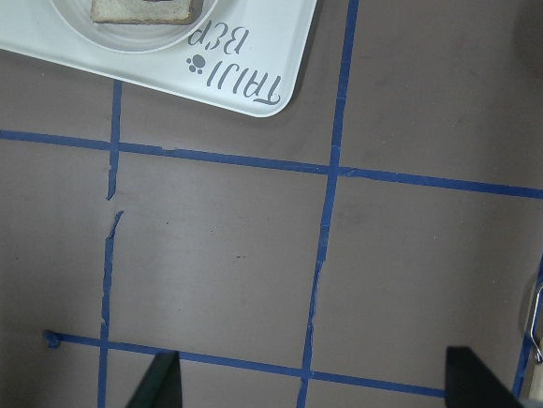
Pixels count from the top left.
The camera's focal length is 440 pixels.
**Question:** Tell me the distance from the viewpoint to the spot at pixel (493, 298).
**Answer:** 47.2 centimetres

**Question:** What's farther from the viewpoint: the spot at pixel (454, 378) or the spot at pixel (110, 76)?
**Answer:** the spot at pixel (110, 76)

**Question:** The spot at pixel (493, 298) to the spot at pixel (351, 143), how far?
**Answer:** 23.0 centimetres

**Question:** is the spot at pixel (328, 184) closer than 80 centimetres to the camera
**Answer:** yep

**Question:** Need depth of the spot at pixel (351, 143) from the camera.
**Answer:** 46.2 centimetres

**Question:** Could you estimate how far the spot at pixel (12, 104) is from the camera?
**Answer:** 49.4 centimetres

